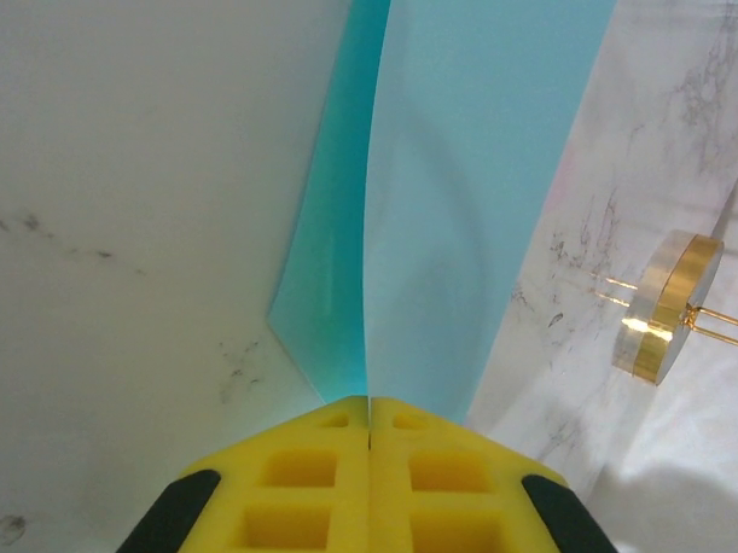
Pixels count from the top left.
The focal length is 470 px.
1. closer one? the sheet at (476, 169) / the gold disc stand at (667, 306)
The sheet.
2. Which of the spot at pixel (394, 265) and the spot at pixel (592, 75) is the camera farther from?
The spot at pixel (592, 75).
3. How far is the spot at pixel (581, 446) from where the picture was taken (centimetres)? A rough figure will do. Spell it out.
Thirty-nine centimetres.
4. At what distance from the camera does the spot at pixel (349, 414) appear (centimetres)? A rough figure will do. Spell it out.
Eight centimetres.
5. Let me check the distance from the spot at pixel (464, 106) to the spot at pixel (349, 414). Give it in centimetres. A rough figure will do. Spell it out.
Seven centimetres.
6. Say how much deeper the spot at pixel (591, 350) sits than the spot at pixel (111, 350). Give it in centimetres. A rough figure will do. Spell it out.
Twenty-two centimetres.
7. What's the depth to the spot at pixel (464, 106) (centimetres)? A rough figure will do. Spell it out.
Eleven centimetres.
